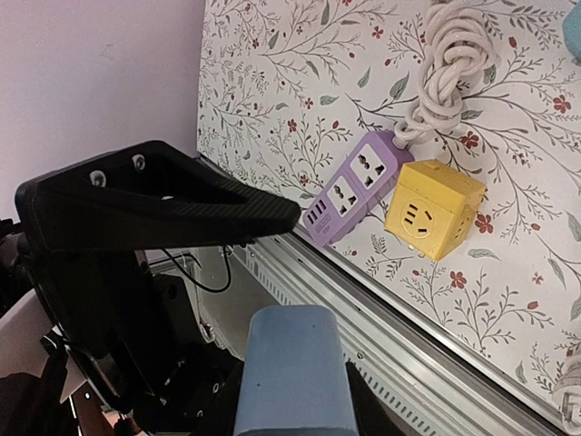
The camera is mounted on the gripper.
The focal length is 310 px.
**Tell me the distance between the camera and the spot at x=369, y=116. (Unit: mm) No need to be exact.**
I'd say 314 millimeters.

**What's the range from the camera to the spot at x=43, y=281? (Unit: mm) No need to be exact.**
I'd estimate 87 millimeters.

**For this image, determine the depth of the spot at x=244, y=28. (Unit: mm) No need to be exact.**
It's about 457 millimeters away.

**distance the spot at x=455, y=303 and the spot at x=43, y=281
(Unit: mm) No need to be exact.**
About 322 millimeters, straight-line.

